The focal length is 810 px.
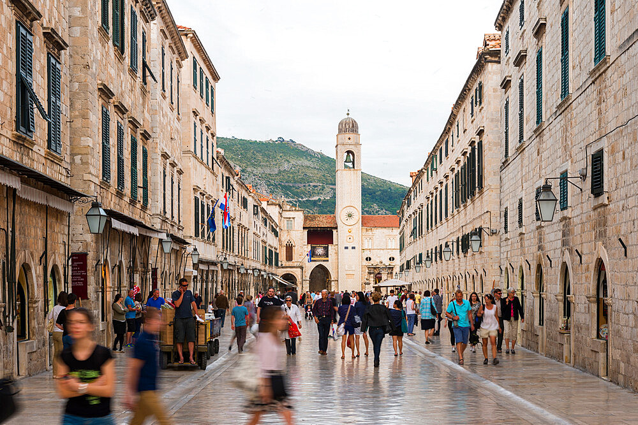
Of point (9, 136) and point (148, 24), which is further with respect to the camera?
point (148, 24)

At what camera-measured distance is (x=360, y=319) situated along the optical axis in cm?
2142

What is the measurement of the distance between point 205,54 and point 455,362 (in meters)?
27.4

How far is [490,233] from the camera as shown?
30062mm

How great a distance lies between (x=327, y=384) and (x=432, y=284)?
1546 inches

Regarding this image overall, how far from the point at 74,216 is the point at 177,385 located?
21.2 feet

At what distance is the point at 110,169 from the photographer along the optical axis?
22.4m

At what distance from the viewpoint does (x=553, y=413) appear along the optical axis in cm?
1141

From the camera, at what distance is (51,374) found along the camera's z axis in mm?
16359

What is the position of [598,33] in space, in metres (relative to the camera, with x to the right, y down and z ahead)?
(5.47, -3.50, 15.85)

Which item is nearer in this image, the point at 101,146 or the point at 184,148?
the point at 101,146

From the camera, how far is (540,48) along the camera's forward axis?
72.3 feet

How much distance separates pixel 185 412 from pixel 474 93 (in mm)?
25428

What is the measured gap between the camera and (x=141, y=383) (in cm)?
839

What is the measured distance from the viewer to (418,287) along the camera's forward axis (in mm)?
65312

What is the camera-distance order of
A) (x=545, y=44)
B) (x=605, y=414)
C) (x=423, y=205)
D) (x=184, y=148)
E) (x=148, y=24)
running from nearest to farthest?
(x=605, y=414) → (x=545, y=44) → (x=148, y=24) → (x=184, y=148) → (x=423, y=205)

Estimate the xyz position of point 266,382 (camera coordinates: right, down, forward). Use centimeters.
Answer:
(-58, 187, 891)

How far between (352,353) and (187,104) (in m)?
20.5

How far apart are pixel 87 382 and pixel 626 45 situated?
11.3 m

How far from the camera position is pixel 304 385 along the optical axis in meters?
15.4

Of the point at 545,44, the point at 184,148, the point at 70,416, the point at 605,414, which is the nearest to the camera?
the point at 70,416

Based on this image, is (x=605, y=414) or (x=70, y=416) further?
(x=605, y=414)

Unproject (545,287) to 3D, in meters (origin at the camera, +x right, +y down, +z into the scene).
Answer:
(5.96, 1.98, 21.31)
